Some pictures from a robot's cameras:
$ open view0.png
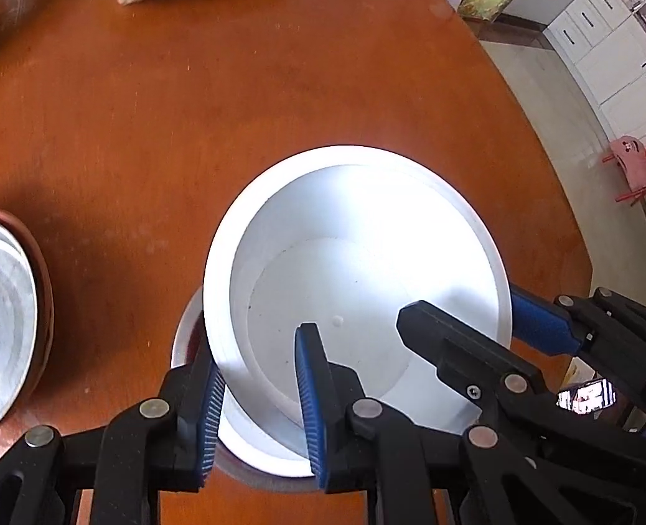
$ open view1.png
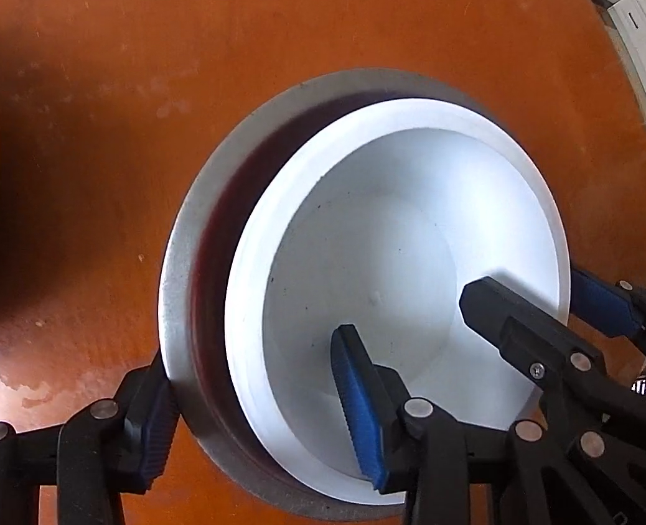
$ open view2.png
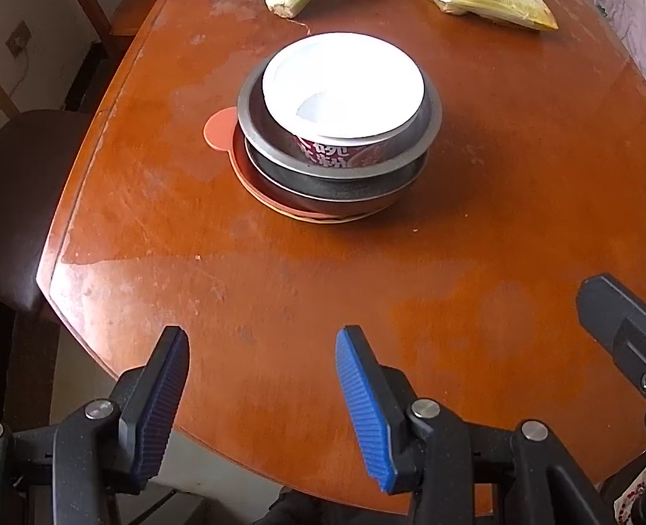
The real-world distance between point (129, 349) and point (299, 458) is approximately 14 cm.
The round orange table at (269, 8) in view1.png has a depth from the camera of 16 cm.
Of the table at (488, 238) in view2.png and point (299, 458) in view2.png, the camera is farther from the table at (488, 238) in view2.png.
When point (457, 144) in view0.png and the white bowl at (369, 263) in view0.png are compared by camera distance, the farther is point (457, 144) in view0.png.
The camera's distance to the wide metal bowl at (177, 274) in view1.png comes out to 9 cm.
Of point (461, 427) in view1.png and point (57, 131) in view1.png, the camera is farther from point (57, 131) in view1.png.
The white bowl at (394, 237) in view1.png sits 13 cm from the camera.
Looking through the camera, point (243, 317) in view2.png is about 26 cm away.
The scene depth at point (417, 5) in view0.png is 42 cm.
